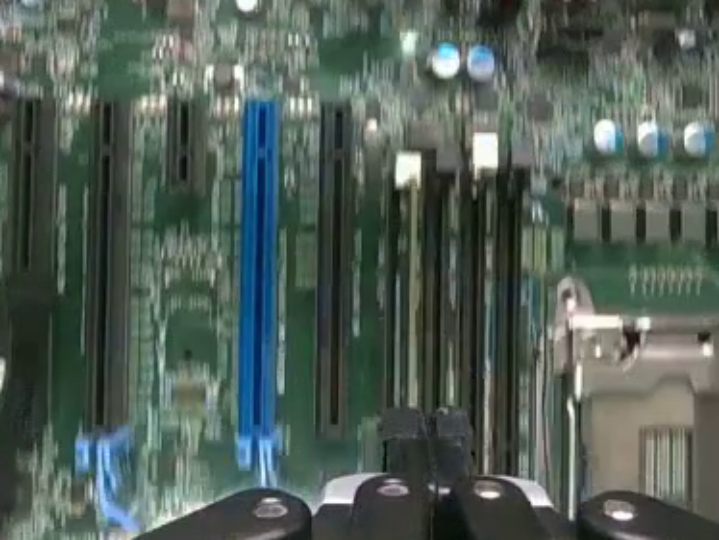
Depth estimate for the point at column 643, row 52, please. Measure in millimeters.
214 mm
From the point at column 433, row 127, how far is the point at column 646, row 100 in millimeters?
64 mm
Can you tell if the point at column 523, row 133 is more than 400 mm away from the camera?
No
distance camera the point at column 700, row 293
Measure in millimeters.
218 mm
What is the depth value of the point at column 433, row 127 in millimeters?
208 mm
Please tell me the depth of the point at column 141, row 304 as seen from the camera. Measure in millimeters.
211 mm
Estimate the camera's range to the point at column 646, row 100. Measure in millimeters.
215 mm
